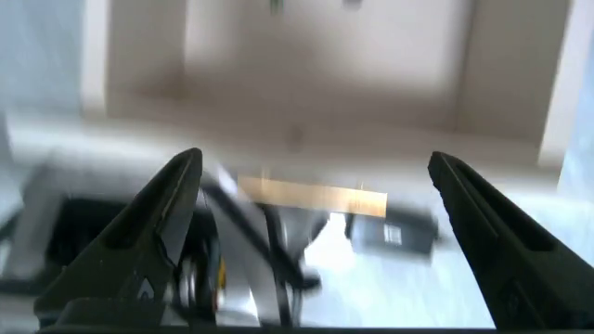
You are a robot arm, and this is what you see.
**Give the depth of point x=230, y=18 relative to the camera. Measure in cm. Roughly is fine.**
approximately 32 centimetres

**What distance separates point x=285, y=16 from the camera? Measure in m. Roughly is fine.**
approximately 0.32 metres

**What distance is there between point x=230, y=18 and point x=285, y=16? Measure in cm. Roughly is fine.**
approximately 6 centimetres

